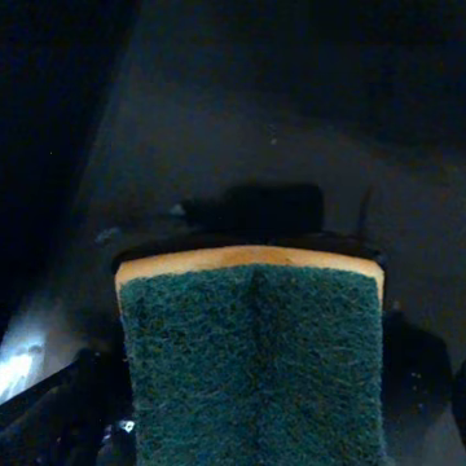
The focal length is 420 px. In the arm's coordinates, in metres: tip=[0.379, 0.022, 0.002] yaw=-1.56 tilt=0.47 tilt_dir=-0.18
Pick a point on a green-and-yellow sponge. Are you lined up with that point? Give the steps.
Green-and-yellow sponge: at (253, 356)
Where the gripper would land: (278, 388)
Gap right in the image: about -0.007 m
Gap up in the image: about 0.011 m
Image right, in the arm's axes = (cos(yaw), sin(yaw)) = (cos(-1.56), sin(-1.56)) = (0.011, -1.000)
Image up, in the arm's axes = (-sin(yaw), cos(yaw)) = (1.000, 0.011)
Move = gap right * image right + gap up * image up = -0.007 * (0.011, -1.000) + 0.011 * (1.000, 0.011) = (0.011, 0.007) m
Goal = tip + move = (0.379, 0.022) + (0.011, 0.007) = (0.390, 0.029) m
Length of the move = sqrt(0.011^2 + 0.007^2) = 0.013 m
Lined up (within 0.02 m)? 0.013 < 0.02, so yes
